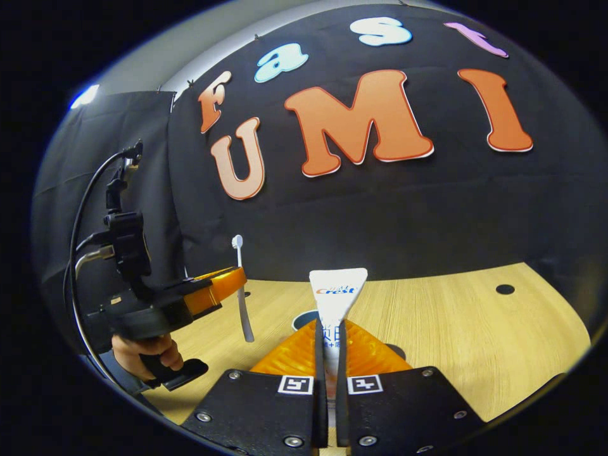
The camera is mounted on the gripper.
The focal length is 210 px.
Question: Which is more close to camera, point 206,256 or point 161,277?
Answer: Point 161,277

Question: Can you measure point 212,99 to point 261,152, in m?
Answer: Roughly 0.517 metres

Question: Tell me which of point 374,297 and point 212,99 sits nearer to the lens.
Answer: Point 374,297

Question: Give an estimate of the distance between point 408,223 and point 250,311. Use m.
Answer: Roughly 0.542 metres

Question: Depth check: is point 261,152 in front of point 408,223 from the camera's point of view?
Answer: No

